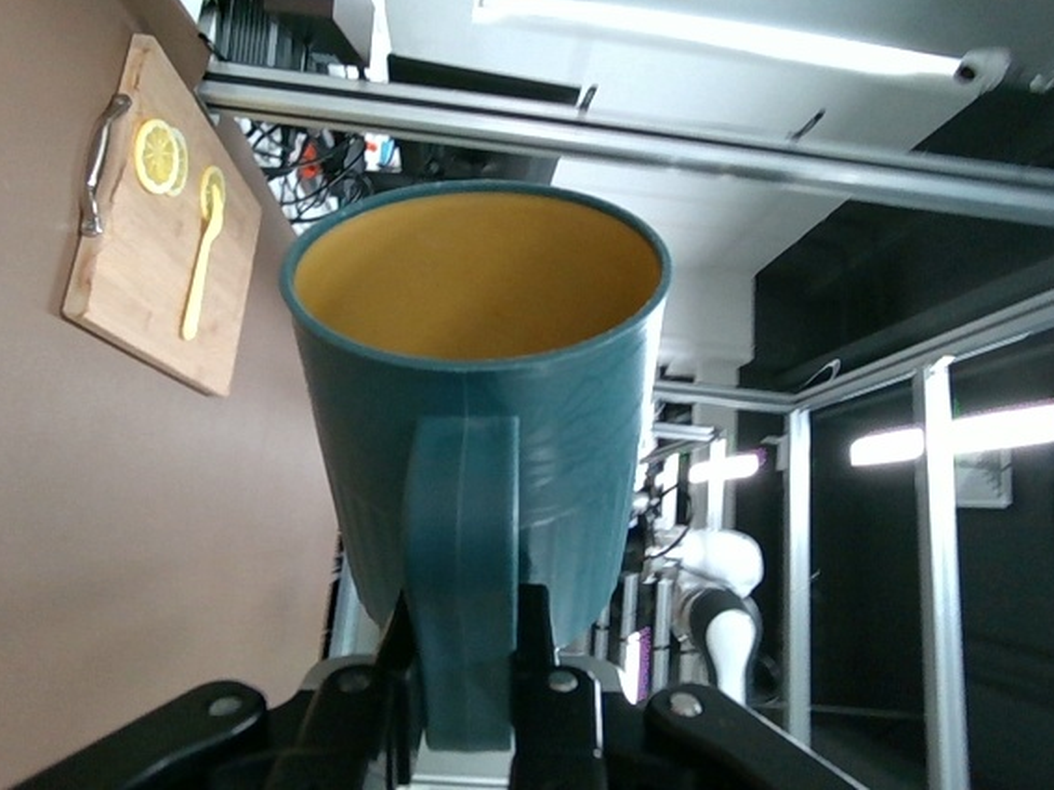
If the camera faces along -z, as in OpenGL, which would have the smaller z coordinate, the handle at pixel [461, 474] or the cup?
the cup
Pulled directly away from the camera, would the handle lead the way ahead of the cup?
no
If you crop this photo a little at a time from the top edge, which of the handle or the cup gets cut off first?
the cup
